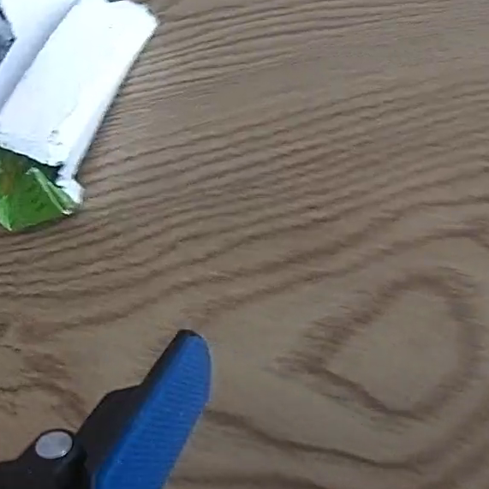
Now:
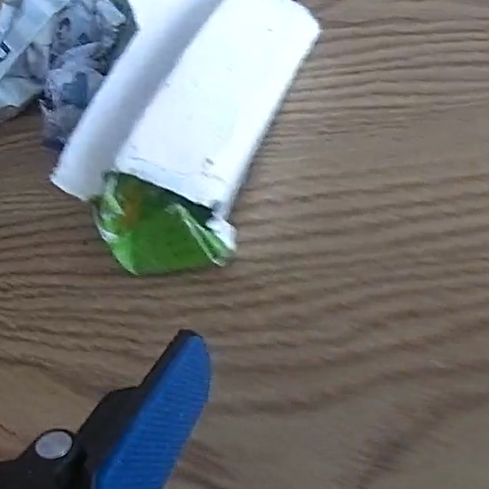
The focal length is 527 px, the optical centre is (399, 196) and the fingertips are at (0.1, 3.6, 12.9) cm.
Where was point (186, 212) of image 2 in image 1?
[39, 173]
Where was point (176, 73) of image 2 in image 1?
[33, 67]
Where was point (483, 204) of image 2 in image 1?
[261, 144]
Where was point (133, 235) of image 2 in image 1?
[8, 198]
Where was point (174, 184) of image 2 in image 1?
[28, 150]
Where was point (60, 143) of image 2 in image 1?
out of view
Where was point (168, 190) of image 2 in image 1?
[24, 155]
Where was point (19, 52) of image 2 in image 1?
out of view
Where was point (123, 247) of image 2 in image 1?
[1, 208]
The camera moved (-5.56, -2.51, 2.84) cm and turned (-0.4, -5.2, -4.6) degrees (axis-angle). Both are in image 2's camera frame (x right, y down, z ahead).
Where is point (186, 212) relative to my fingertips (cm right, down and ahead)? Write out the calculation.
In image 1: (39, 173)
Lens distortion: too large to triangulate
Depth ≈ 15.0 cm
Right of the camera ≈ -6.4 cm
Down from the camera ≈ 0.5 cm
From the fingertips = (right, down, depth) − fingertips = (-6.4, 0.5, 15.0) − (0.1, 3.6, 12.9) = (-6.5, -3.1, 2.1) cm
If I closed now, would that point be between the fingertips? no
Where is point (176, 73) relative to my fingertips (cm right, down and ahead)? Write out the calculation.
In image 1: (33, 67)
Lens distortion: too large to triangulate
Depth ≈ 15.2 cm
Right of the camera ≈ -7.0 cm
Down from the camera ≈ -3.9 cm
From the fingertips = (right, down, depth) − fingertips = (-7.0, -3.9, 15.2) − (0.1, 3.6, 12.9) = (-7.1, -7.5, 2.3) cm
If I closed now, would that point be between the fingertips? no
